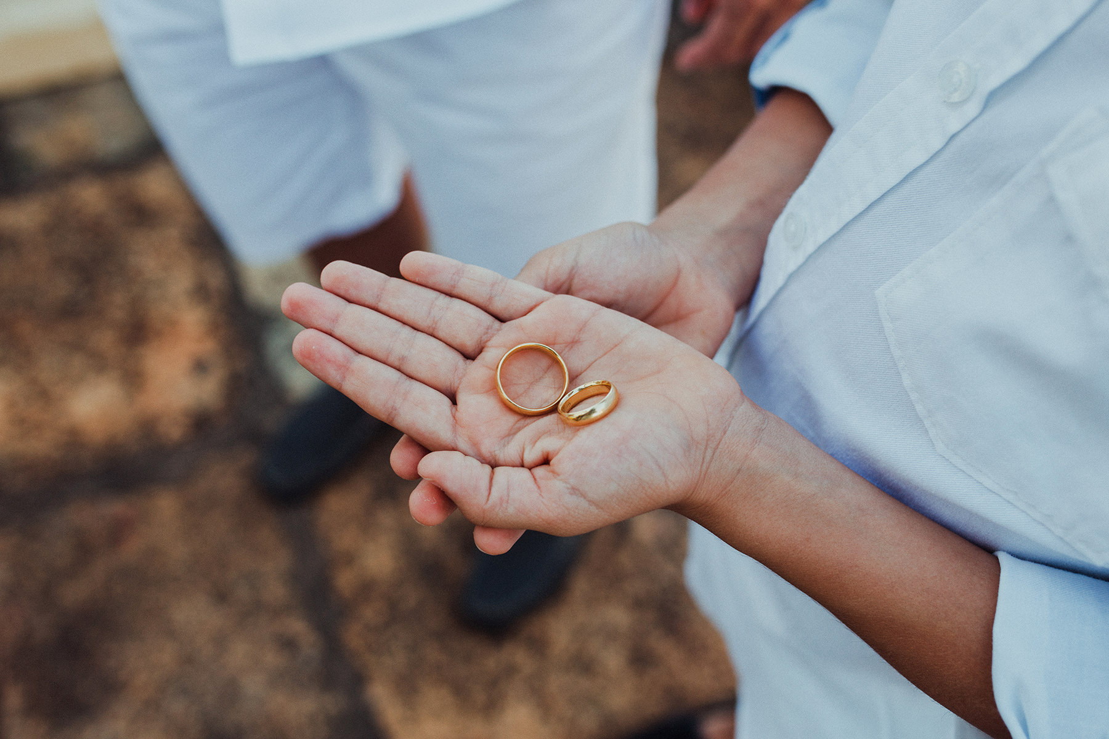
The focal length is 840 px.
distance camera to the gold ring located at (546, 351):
245 mm
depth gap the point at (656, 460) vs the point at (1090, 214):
46 mm
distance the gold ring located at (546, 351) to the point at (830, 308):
80 mm
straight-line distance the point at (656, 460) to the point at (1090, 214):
108 mm
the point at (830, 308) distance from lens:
216 mm
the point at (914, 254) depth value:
197 mm
